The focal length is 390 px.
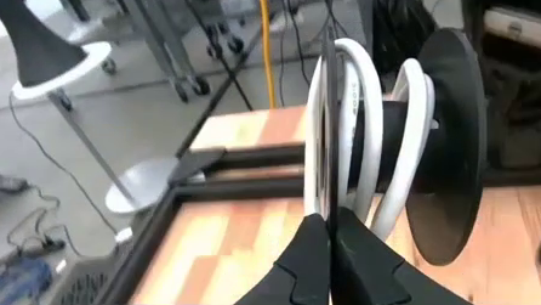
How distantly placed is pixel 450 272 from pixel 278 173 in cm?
21.5

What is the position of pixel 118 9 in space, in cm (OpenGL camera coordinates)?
(-121.0, 114.1, -323.2)

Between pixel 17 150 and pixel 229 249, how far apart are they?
289.1 cm

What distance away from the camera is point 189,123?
227.7cm

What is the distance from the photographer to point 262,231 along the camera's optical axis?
404 mm

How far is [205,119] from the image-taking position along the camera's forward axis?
2.259 m

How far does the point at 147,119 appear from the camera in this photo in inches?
98.29

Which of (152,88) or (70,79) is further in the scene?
(152,88)

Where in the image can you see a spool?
[446,145]

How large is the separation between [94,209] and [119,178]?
0.198 m

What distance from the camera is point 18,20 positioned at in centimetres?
141.5

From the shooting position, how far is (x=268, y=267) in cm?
36.5

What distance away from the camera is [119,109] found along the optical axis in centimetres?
276.0

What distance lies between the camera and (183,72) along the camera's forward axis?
2488 mm

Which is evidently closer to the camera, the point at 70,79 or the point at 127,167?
the point at 70,79

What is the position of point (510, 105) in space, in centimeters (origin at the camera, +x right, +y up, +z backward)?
(18.2, 3.6, -28.8)

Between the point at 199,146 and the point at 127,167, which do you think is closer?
the point at 199,146

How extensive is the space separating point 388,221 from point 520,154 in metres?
0.290

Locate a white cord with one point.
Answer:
[359,102]
